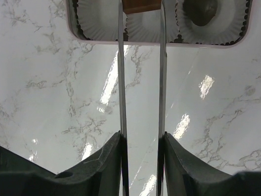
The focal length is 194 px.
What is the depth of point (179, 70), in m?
0.252
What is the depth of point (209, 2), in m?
0.197
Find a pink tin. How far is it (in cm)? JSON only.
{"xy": [156, 42], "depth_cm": 21.6}
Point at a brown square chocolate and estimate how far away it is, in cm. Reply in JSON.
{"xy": [141, 1], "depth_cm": 15.3}
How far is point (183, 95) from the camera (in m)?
0.261
